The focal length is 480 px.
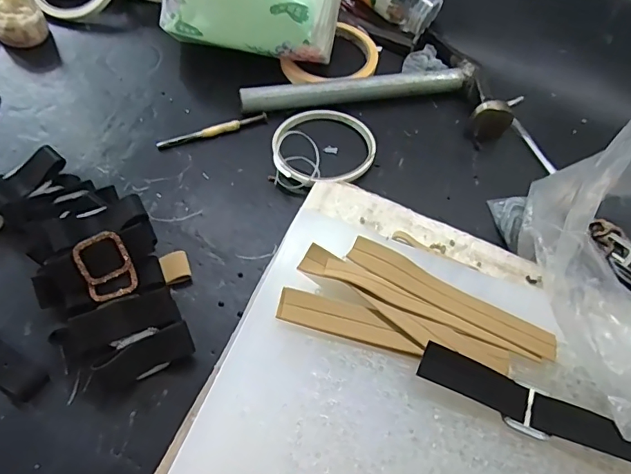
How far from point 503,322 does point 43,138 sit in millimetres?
368

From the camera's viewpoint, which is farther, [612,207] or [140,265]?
[612,207]

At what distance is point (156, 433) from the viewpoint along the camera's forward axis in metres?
0.283

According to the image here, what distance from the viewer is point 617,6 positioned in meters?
0.450

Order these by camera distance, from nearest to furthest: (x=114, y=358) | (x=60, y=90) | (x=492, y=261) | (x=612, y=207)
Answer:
(x=114, y=358) → (x=492, y=261) → (x=612, y=207) → (x=60, y=90)

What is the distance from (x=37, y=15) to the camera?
432 mm

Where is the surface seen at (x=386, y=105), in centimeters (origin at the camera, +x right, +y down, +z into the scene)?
(6.5, -12.1, 44.5)

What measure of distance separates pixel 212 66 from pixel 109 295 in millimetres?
255

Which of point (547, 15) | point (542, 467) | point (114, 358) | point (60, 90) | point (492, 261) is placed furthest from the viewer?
point (547, 15)

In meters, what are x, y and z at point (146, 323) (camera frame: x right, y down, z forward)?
(-0.105, 0.054, 0.299)

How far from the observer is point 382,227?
0.339 meters

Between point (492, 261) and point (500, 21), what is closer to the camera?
point (492, 261)

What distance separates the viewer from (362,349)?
0.891 ft

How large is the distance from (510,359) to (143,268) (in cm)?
22.6

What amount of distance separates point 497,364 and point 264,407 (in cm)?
13.1

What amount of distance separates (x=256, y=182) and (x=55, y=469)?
231 mm

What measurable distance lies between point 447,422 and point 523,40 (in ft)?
1.333

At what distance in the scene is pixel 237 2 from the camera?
390mm

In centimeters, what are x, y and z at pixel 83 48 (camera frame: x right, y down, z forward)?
(-21.8, -17.7, 45.2)

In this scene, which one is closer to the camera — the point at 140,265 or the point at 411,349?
the point at 411,349

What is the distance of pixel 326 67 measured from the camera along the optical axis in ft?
1.507

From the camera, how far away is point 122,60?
44.5 centimetres

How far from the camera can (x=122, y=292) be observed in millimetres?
296
